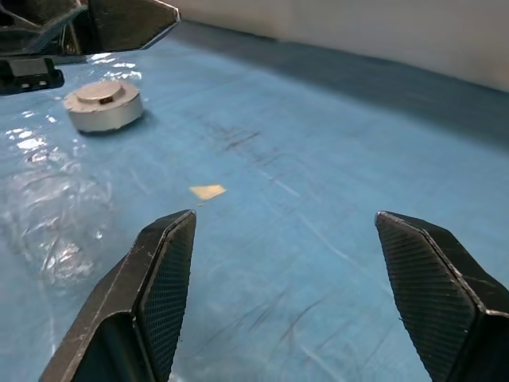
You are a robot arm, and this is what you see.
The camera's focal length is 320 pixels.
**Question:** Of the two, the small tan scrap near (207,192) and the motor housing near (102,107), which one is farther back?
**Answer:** the motor housing

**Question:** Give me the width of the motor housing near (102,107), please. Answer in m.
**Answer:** about 0.089 m

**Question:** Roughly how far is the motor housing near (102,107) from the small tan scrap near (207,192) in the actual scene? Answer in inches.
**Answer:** about 7.7 in

